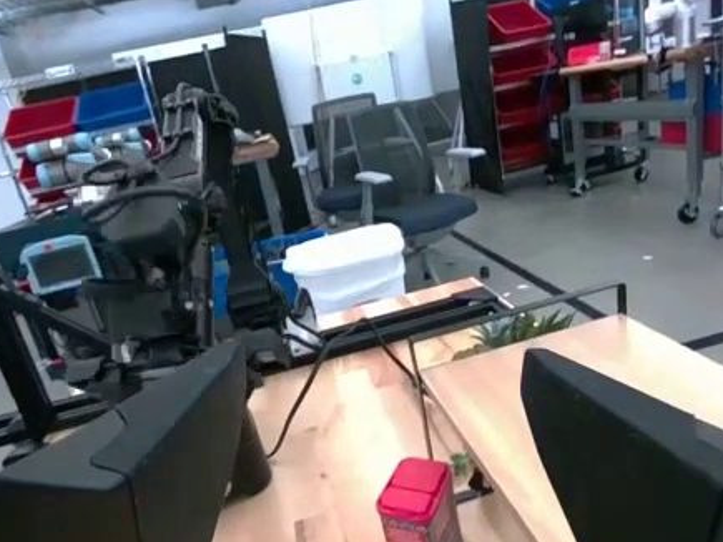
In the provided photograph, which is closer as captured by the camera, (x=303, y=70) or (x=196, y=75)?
(x=196, y=75)

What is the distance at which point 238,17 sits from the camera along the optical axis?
477.7 cm

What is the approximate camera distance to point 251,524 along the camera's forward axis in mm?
536

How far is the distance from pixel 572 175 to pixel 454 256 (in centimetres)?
169.2

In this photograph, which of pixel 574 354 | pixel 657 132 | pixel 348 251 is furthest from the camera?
pixel 657 132

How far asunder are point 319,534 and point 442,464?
0.499 ft

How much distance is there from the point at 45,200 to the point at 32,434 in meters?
2.15

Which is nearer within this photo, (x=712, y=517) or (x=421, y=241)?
(x=712, y=517)

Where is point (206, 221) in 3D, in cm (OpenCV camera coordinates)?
(-14.0, -4.4, 48.1)

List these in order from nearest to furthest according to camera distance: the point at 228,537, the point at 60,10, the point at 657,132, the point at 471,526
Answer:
the point at 471,526, the point at 228,537, the point at 657,132, the point at 60,10

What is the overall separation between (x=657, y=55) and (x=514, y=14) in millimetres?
1769

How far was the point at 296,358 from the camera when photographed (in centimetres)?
84.1

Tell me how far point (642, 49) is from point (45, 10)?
4.59 meters

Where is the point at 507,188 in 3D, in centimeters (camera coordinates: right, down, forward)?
(130.5, -73.8, 490.4)

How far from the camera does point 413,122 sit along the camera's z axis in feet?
11.50

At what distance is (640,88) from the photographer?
381.9 cm

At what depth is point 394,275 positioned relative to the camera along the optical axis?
1984 millimetres

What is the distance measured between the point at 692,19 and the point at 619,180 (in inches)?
63.92

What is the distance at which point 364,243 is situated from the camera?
1.97 m

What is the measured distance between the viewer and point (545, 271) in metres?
3.02

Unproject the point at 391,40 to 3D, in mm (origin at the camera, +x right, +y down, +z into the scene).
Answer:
(253, -1993, 4687)

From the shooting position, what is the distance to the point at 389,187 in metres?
3.03

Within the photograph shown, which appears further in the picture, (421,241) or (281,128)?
(281,128)
